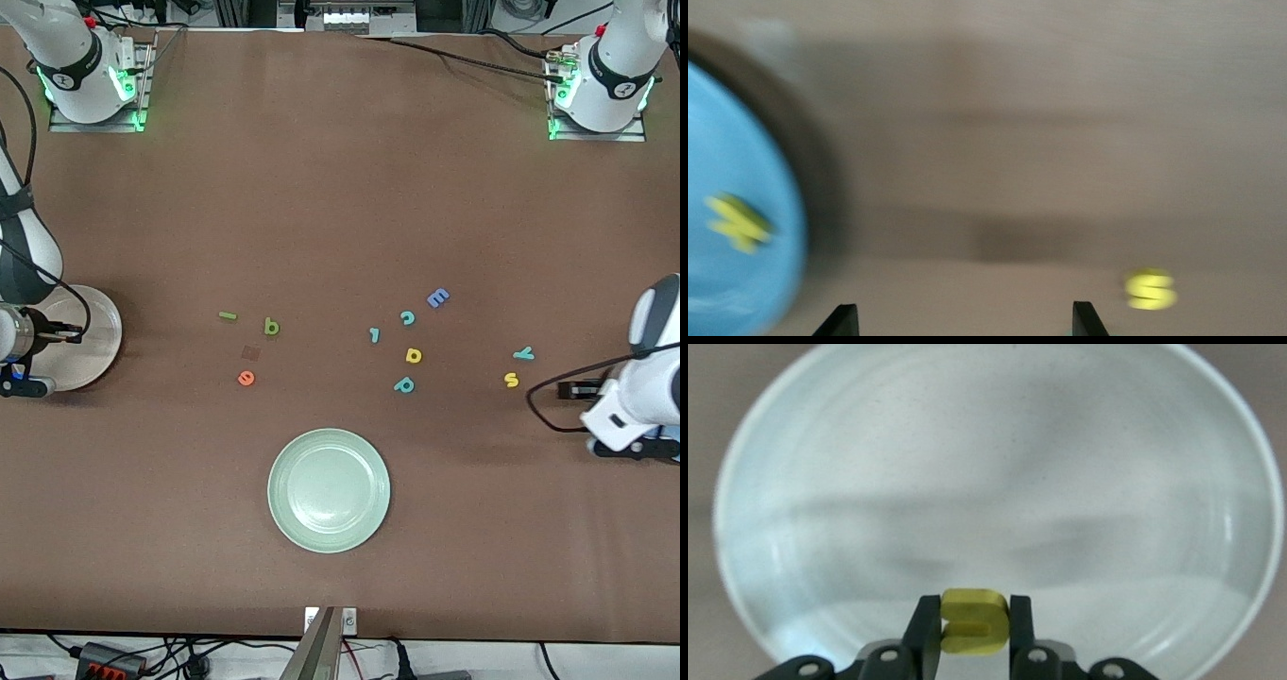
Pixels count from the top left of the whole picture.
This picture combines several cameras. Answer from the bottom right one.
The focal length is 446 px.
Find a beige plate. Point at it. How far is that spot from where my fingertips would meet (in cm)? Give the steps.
Where the fingertips would meet: pixel (976, 623), depth: about 16.4 cm
Beige plate: pixel (991, 449), depth: about 16.1 cm
Ahead = object depth - fingertip depth = 16.1 - 16.4 = -0.3 cm
Right of the fingertips: about 0.5 cm
Down from the fingertips: about -6.4 cm
Straight-line distance = sqrt(ahead^2 + right^2 + down^2) = sqrt((-0.3)^2 + 0.5^2 + (-6.4)^2) = 6.4 cm
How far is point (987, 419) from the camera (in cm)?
15.6
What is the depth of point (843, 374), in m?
0.137
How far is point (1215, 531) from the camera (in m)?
0.169
